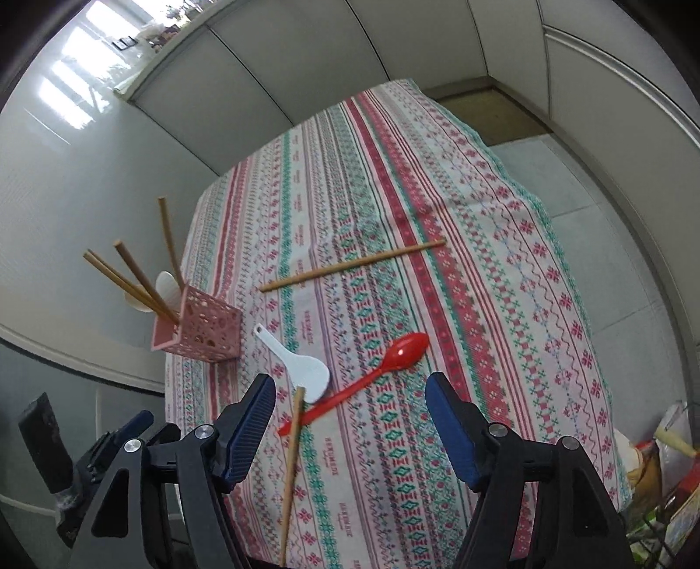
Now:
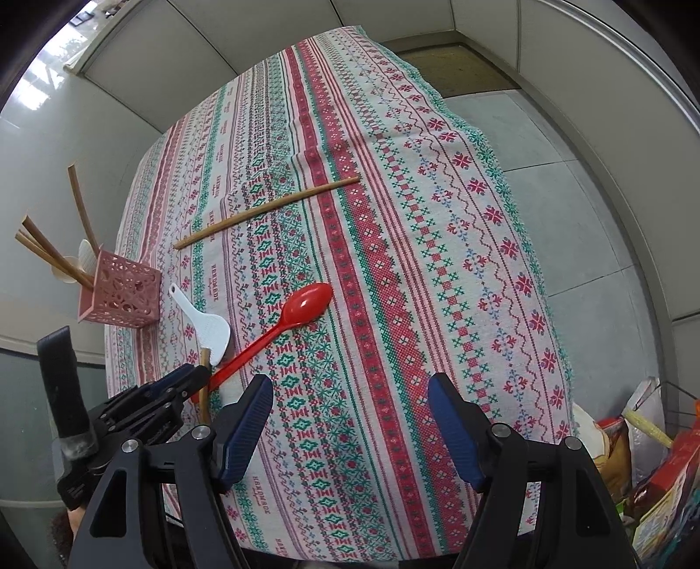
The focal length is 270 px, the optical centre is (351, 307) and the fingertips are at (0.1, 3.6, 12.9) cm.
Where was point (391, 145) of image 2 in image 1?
[469, 211]
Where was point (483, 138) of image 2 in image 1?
[542, 206]
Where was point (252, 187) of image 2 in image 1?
[343, 241]
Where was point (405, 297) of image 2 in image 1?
[489, 344]
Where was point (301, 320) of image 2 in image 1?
[401, 364]
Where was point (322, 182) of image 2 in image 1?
[412, 243]
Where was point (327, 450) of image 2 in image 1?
[419, 474]
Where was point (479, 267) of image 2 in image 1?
[544, 318]
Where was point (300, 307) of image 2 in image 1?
[401, 353]
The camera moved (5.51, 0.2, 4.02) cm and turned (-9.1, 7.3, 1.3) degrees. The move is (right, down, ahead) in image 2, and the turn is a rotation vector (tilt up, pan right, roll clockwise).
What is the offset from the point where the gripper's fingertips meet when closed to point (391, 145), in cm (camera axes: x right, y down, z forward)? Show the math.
In image 1: (469, 211)
Lens distortion: too large to triangulate
Depth by eye ≈ 21.2 cm
Right of the camera ≈ 3.7 cm
Down from the camera ≈ -14.8 cm
Offset = (right, down, depth) − fingertips = (3.7, -14.8, 21.2) − (0.1, 3.6, 12.9) = (3.6, -18.4, 8.3) cm
Between the fingers? no
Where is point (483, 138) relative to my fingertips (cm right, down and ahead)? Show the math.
In image 1: (542, 206)
Lens distortion: too large to triangulate
Depth by eye ≈ 18.1 cm
Right of the camera ≈ 11.5 cm
Down from the camera ≈ -14.8 cm
Offset = (right, down, depth) − fingertips = (11.5, -14.8, 18.1) − (0.1, 3.6, 12.9) = (11.4, -18.4, 5.2) cm
Between the fingers? no
